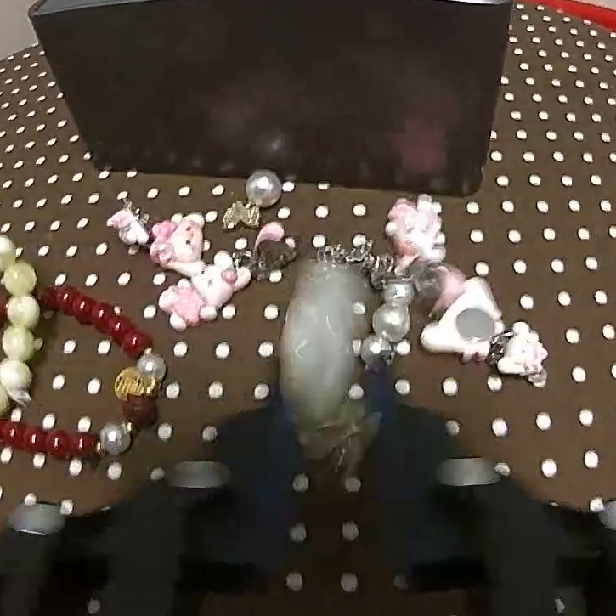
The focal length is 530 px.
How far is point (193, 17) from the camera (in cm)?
12.8
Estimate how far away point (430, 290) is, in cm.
13.9
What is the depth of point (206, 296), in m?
0.143
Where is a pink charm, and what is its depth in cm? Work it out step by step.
Pixel: (415, 226)
Edge pixels: (387, 236), (441, 226)
Size in pixels = sqrt((441 - 387)^2 + (236 - 226)^2) = 55 px
True size: about 1.6 cm
Depth = focal length * true size / size in pixels = 530 * 1.6 / 55 = 15.4 cm
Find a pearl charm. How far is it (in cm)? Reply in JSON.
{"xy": [263, 184], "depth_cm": 16.2}
